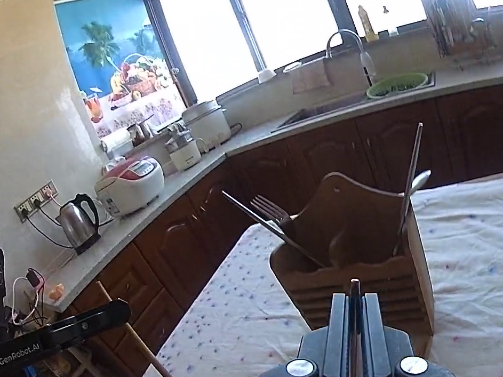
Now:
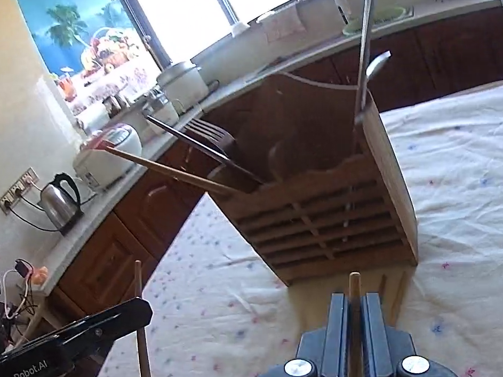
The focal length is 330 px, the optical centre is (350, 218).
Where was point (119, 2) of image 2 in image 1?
[152, 30]
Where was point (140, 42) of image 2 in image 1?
[168, 74]
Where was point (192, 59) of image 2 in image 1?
[217, 98]
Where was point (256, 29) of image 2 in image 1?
[282, 78]
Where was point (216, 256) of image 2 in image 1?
[252, 309]
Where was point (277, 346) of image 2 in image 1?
out of view
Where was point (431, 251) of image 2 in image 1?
[444, 326]
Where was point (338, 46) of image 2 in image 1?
[362, 109]
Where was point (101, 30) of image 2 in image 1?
[132, 56]
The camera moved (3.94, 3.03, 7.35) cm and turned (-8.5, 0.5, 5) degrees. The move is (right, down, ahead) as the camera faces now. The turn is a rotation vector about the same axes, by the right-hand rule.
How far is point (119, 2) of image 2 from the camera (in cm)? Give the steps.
Match in image 1: (152, 30)
Lens distortion: too large to triangulate
Depth ≈ 156.4 cm
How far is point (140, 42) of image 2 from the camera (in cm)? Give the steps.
Match in image 1: (168, 74)
Lens distortion: too large to triangulate
Depth ≈ 178.8 cm
